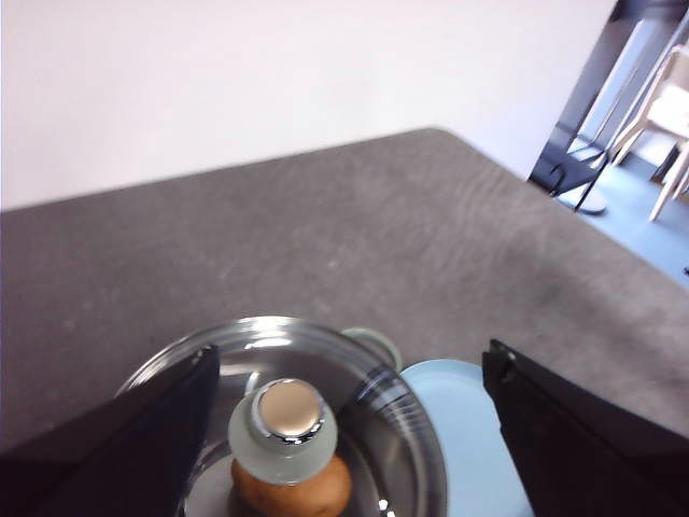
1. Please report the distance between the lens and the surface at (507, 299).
Approx. 74.5cm.
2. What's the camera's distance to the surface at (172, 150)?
Approx. 76.7cm.
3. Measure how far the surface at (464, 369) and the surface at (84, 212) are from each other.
Approx. 55.1cm.
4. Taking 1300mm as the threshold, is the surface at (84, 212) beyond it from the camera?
No.
